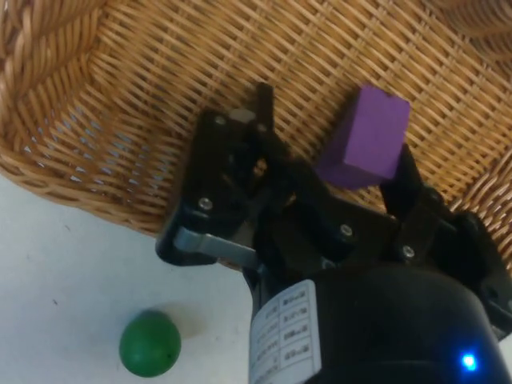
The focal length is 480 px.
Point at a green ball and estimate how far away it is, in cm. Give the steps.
Location: (150, 346)
Opposite edges: (129, 324), (171, 366)
Span in the image = √((171 − 129)² + (366 − 324)²) = 59 px
Real span ≈ 4.4 cm
Distance from the camera = focal length × real span ÷ span in the image = 480 × 4.4 ÷ 59 = 35.8 cm
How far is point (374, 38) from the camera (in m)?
0.258
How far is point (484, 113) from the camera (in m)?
0.294
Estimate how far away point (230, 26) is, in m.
0.244
